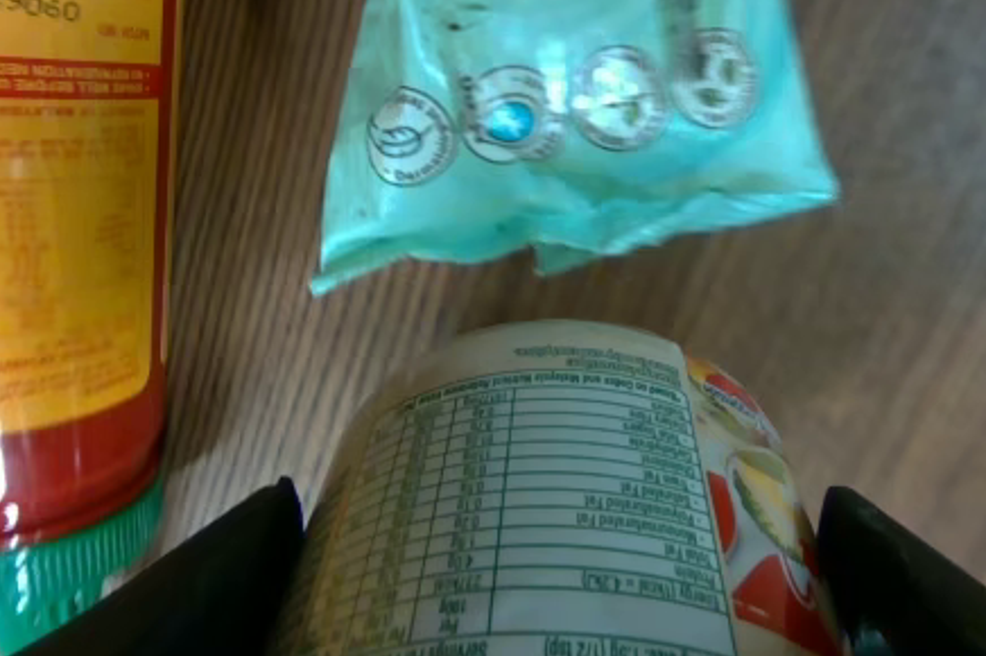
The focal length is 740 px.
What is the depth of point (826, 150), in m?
0.133
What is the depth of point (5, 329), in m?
0.102
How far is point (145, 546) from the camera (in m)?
0.135
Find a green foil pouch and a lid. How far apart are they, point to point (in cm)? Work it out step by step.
Green foil pouch: pixel (577, 109), depth ≈ 10.4 cm
Lid: pixel (26, 587), depth ≈ 11.6 cm
Difference in the image plane ≈ 11.5 cm
Depth difference = 11.6 - 10.4 = 1.2 cm
Straight-line distance = sqrt(difference in the image plane^2 + depth difference^2) = sqrt(11.5^2 + 1.2^2) = 11.6 cm
